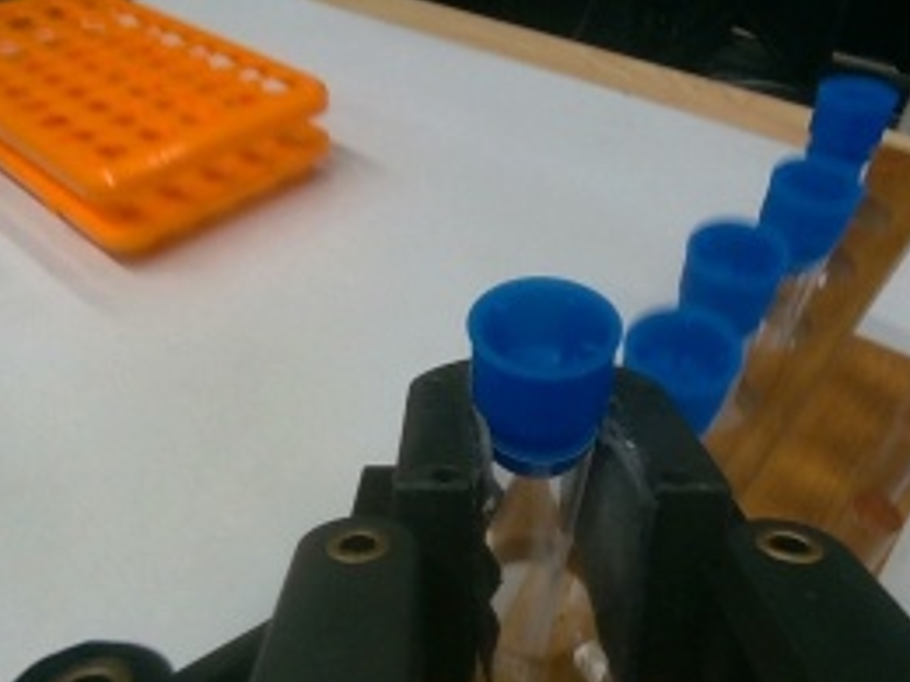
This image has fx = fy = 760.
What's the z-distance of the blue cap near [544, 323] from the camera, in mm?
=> Along the camera's viewing axis, the blue cap near [544, 323] is 83 millimetres out.
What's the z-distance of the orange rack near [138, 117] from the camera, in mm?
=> Along the camera's viewing axis, the orange rack near [138, 117] is 341 millimetres out.
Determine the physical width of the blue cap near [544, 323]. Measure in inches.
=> Measured across, the blue cap near [544, 323] comes to 0.5 inches.
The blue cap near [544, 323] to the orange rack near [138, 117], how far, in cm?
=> Going straight from the blue cap near [544, 323] to the orange rack near [138, 117] covers 32.1 centimetres.
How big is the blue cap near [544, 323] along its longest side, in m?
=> At its longest, the blue cap near [544, 323] measures roughly 0.021 metres.
